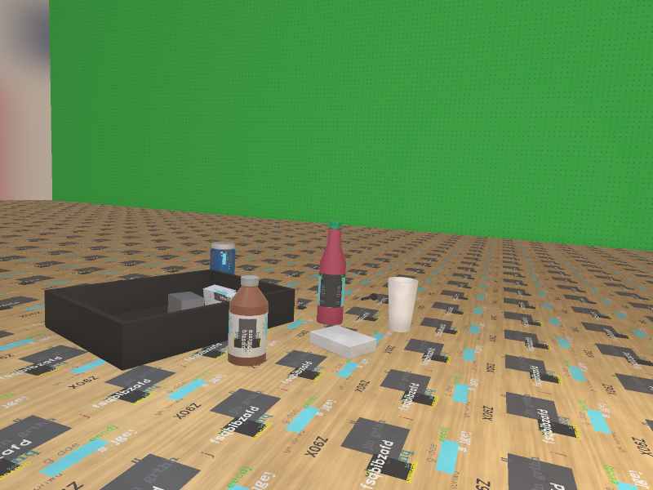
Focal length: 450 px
depth reading for the box located at 343,341: 32.5 inches
range the box located at 343,341 to the bottle located at 247,324: 7.4 inches
the cup located at 401,303 z distance from camera: 38.2 inches
the bottle located at 247,324 observed depth: 29.2 inches
which farther the spot at 513,447 vs the spot at 216,296: The spot at 216,296
